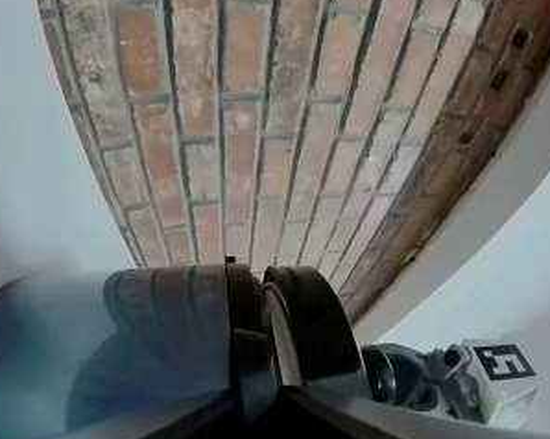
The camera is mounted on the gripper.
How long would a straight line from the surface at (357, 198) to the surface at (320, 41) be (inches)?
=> Looks like 11.7 inches.
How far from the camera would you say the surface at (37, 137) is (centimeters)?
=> Roughly 22.8 centimeters.
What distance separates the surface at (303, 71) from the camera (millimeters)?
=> The depth is 338 millimeters.
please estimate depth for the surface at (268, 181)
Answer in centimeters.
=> I'd estimate 46.2 centimeters.
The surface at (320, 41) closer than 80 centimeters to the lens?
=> yes
